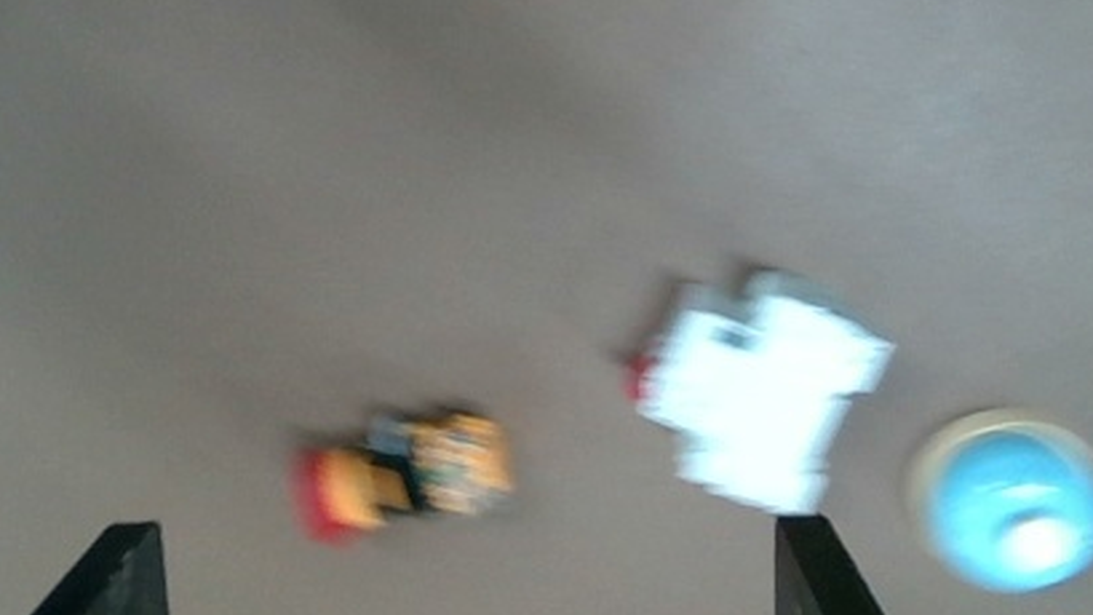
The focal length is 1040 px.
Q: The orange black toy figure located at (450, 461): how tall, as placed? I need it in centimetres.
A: 3.0 cm
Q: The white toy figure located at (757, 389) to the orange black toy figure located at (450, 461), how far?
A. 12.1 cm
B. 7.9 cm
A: A. 12.1 cm
